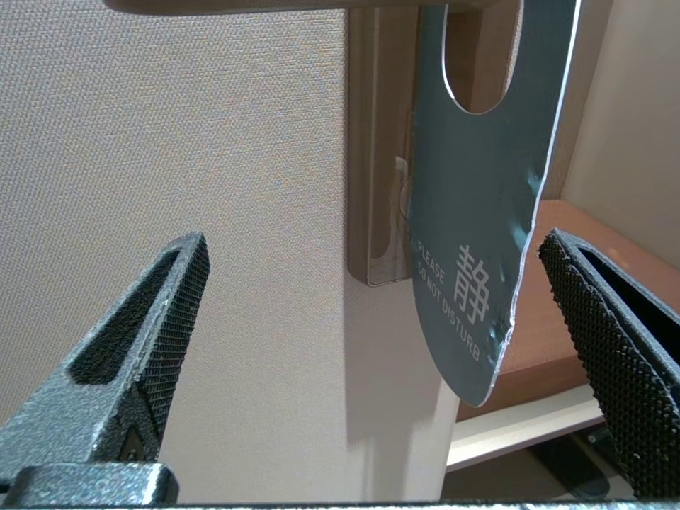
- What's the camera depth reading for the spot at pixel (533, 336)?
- Around 0.683 meters.
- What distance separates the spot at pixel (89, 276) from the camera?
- The camera is 0.222 meters from the spot at pixel (89, 276).
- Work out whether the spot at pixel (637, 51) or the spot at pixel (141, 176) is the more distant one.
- The more distant is the spot at pixel (637, 51).
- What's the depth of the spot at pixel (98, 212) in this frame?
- The camera is 0.208 meters from the spot at pixel (98, 212).
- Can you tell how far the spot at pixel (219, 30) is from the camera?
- That's 0.190 meters.
